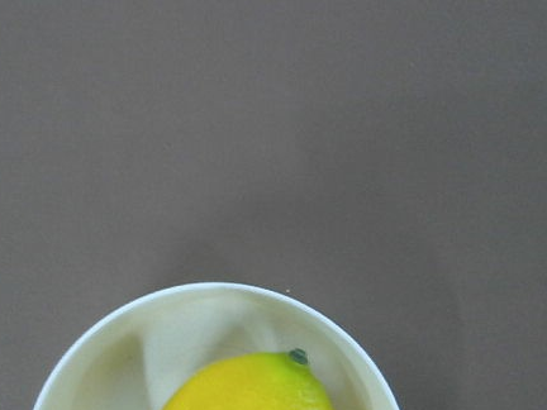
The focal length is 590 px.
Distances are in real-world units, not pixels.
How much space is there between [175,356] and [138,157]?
75 millimetres

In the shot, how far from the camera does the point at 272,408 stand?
0.18m

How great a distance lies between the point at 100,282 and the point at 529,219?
164mm

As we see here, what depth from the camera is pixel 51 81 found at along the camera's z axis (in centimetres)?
21.7

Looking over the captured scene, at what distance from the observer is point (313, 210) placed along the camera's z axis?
224 mm

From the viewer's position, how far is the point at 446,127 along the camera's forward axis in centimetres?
22.8

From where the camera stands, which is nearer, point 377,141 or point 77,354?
point 77,354

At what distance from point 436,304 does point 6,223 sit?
0.17 meters

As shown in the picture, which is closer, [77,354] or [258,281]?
[77,354]

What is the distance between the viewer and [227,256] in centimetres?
22.3

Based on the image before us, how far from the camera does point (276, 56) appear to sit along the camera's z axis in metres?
0.22

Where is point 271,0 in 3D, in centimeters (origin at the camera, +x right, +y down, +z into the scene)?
(-0.1, -7.7, 22.3)

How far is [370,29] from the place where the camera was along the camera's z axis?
22.5 cm

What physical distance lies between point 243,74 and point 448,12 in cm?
8.1

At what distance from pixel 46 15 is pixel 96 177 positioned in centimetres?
6.4

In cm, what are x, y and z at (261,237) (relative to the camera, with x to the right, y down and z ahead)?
(-0.5, 1.2, 22.3)

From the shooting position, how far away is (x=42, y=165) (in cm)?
21.7

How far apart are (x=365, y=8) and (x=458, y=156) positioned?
66 millimetres

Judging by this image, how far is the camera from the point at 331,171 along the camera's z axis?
225 millimetres

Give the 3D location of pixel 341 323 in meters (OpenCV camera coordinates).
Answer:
(0.025, 0.045, 0.225)
